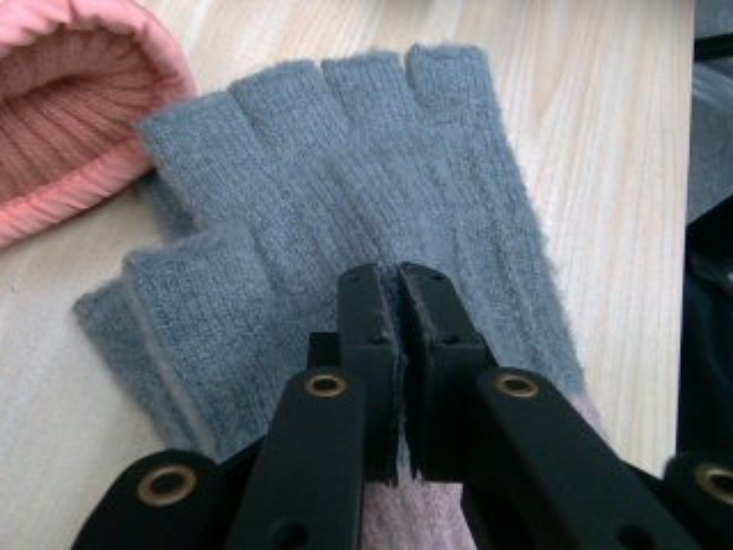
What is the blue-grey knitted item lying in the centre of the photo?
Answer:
It is a fingerless glove, apparently lying on top of its pair.
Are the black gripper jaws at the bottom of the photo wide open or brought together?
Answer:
The black gripper jaws are brought together, with almost no gap between them.
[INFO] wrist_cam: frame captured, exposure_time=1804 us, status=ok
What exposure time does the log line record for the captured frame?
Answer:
1804 us
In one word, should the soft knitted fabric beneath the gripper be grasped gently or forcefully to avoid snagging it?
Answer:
Gently
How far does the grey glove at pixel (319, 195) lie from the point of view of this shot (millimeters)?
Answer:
The distance from the camera to the grey glove at pixel (319, 195) is 128 millimetres.
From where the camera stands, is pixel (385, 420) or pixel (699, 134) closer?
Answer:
Between pixel (699, 134) and pixel (385, 420), the nearer to the camera turns out to be pixel (385, 420).
